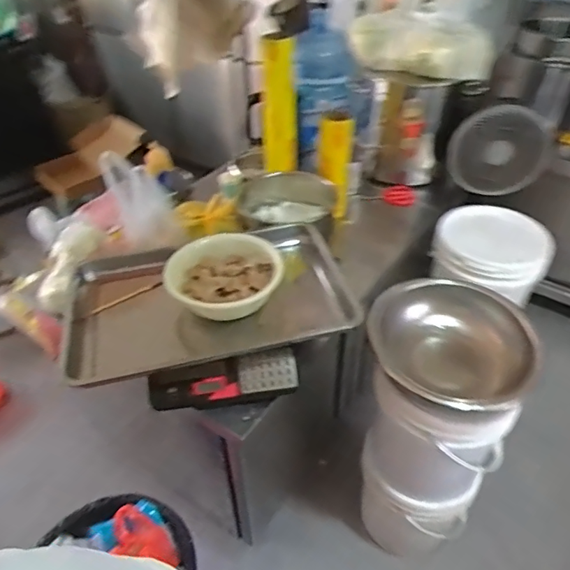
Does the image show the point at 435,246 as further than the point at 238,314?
Yes

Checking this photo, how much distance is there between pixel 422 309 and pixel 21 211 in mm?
2177

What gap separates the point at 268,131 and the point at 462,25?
2.760ft

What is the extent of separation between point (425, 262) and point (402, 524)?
82.1 cm

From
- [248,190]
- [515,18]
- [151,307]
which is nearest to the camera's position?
[151,307]

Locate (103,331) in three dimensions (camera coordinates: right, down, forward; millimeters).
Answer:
(-434, 111, 1153)

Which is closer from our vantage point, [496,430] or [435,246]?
[496,430]

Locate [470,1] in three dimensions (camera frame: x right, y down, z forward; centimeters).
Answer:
(67.2, -102.8, 174.3)

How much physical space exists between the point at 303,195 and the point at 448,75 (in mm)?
570

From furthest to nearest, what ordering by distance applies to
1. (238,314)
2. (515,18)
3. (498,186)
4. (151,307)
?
1. (515,18)
2. (498,186)
3. (151,307)
4. (238,314)

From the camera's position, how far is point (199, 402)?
39.32 inches

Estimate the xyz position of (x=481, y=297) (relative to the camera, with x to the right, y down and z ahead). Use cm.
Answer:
(45.8, 3.0, 112.1)

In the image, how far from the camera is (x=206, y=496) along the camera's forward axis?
4.992ft

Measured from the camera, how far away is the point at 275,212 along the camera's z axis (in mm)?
1498

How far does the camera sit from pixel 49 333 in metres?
1.789

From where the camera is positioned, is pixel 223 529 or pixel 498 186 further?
pixel 498 186

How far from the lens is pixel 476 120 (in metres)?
1.459

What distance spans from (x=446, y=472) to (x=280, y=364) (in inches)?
22.68

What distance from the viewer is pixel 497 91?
6.849ft

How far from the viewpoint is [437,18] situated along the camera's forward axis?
5.333 feet

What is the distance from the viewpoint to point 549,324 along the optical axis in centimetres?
217.6

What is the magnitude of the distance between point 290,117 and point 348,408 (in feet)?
3.241

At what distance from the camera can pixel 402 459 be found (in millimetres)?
1259
